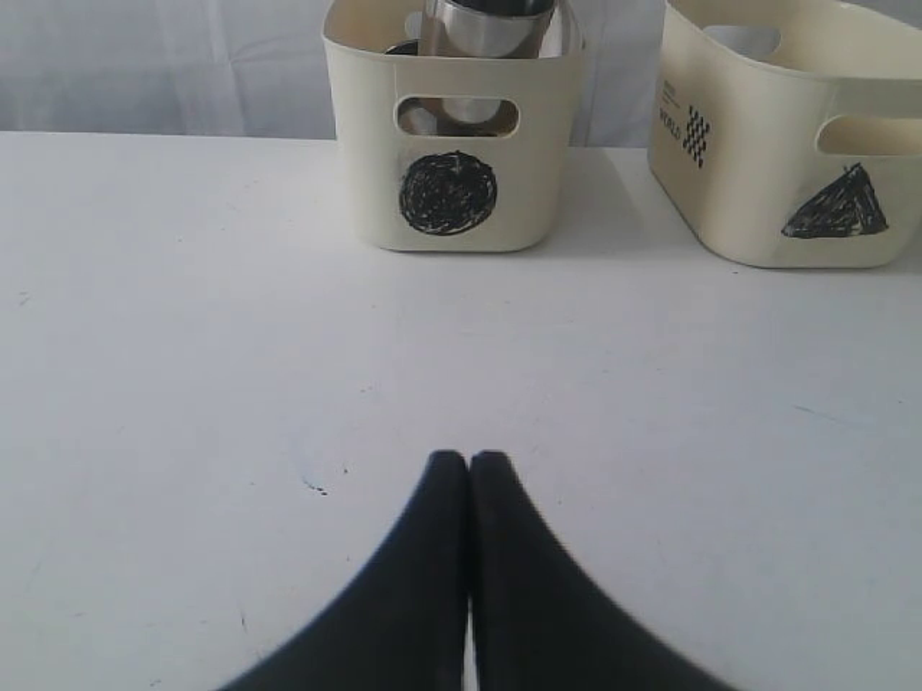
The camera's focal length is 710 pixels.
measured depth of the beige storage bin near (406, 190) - 48 cm
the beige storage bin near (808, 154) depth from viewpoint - 45 cm
